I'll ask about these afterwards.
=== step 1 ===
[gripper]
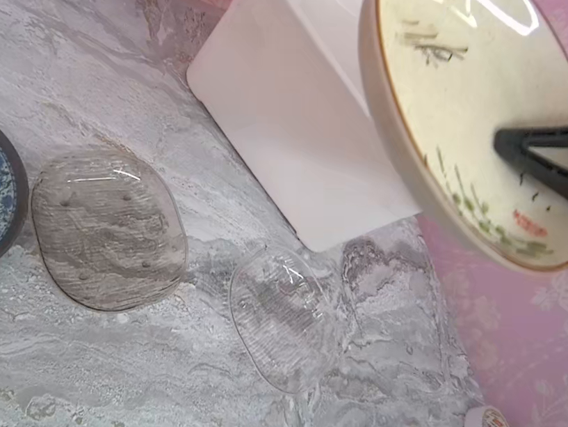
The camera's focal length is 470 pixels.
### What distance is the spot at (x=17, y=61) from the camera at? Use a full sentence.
The image puts the spot at (x=17, y=61) at a depth of 423 mm.

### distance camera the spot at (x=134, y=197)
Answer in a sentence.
The camera's distance to the spot at (x=134, y=197) comes out to 456 mm.

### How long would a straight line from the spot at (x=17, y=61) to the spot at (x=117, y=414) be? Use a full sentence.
The 3D distance between the spot at (x=17, y=61) and the spot at (x=117, y=414) comes to 319 mm.

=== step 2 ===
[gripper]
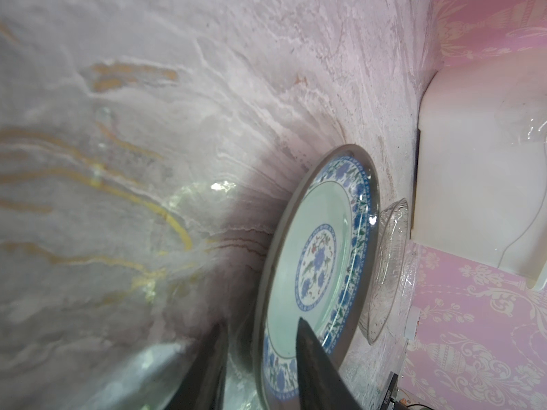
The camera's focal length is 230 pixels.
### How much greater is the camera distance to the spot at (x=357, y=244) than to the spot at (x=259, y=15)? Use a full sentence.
Seen from the camera, the spot at (x=357, y=244) lies further off than the spot at (x=259, y=15) by about 112 mm.

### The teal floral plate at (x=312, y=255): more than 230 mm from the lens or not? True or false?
false

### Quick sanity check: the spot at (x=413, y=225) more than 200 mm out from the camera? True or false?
true

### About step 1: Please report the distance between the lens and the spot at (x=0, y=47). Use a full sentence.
Relative to the camera, the spot at (x=0, y=47) sits at a depth of 416 mm.

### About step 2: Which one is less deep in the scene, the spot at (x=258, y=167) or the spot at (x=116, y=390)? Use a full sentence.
Between the spot at (x=258, y=167) and the spot at (x=116, y=390), the one closer to the camera is the spot at (x=116, y=390).

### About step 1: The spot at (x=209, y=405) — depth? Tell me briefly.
The spot at (x=209, y=405) sits 427 mm from the camera.

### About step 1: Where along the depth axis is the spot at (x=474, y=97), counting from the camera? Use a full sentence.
The spot at (x=474, y=97) appears at a camera distance of 286 mm.

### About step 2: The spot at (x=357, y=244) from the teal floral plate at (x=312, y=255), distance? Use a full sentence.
The estimated distance from the teal floral plate at (x=312, y=255) to the spot at (x=357, y=244) is 71 mm.

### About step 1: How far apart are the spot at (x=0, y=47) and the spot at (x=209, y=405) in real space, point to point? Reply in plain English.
Straight-line distance, the spot at (x=0, y=47) to the spot at (x=209, y=405): 371 mm.

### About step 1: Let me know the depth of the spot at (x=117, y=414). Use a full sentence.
Relative to the camera, the spot at (x=117, y=414) sits at a depth of 366 mm.

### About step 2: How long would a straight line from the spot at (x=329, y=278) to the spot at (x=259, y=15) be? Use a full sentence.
Taking depth into account, the spot at (x=329, y=278) and the spot at (x=259, y=15) are 154 mm apart.

